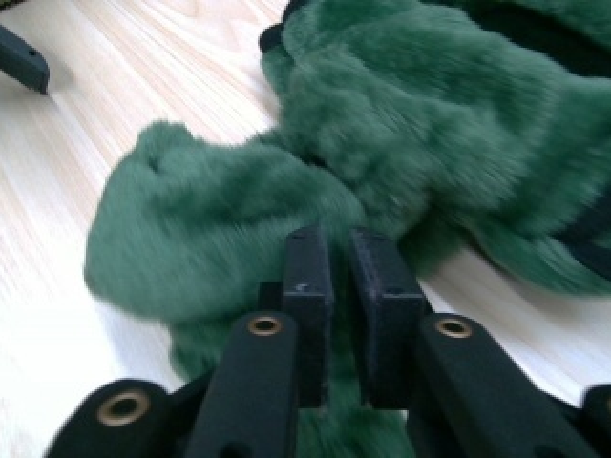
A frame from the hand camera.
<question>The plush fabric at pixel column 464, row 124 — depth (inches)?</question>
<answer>5 inches</answer>
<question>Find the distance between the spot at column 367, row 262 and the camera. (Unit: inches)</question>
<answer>3 inches</answer>
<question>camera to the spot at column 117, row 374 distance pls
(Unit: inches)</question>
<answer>6 inches</answer>
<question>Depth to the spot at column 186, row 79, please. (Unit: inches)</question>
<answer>8 inches</answer>
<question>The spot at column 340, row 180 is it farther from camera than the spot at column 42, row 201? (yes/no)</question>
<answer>No</answer>
